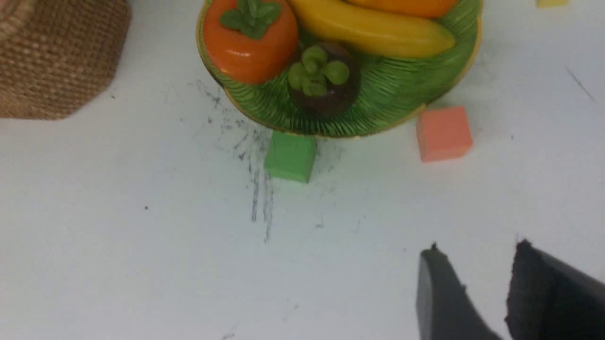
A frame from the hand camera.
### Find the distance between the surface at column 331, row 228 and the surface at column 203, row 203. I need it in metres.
0.119

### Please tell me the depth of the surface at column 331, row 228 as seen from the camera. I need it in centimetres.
37.0

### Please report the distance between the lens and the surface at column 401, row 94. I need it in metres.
0.376

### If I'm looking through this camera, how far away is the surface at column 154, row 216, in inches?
15.6

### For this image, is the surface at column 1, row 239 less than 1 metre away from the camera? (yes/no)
Yes.

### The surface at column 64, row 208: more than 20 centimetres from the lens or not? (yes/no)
Yes.

